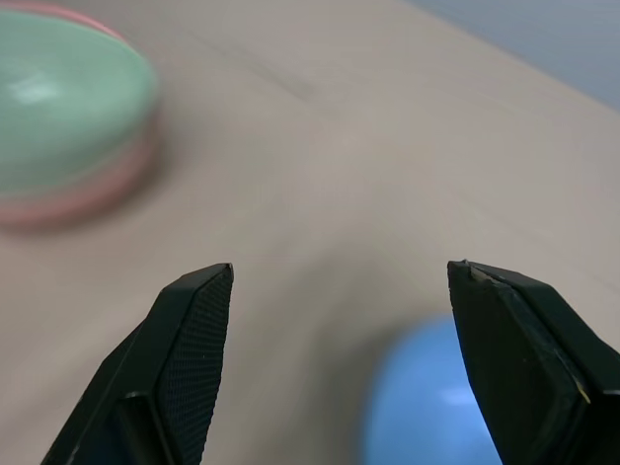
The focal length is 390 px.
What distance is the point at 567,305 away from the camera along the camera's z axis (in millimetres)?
71

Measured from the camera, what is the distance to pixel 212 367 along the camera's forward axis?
80 millimetres

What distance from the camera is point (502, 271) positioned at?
8.5 centimetres

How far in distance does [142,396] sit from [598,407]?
0.217ft

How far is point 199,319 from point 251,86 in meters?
0.313

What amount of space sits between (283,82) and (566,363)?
1.170ft

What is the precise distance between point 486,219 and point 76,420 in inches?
12.84

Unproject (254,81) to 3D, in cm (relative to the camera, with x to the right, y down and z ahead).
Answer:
(-5.1, -13.9, 35.7)

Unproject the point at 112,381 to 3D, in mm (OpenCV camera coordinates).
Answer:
(-31, 23, 59)

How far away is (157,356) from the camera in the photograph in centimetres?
6.1

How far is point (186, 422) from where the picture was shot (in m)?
0.067

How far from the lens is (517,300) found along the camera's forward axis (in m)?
0.073

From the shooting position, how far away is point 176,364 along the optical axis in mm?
63

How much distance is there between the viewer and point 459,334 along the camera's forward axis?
0.302 feet

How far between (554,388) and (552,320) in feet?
0.040

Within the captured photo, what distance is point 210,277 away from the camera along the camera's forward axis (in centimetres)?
8.7

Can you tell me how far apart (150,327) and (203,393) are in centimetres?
1.7

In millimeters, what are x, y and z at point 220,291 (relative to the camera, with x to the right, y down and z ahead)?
(-21, 14, 91)
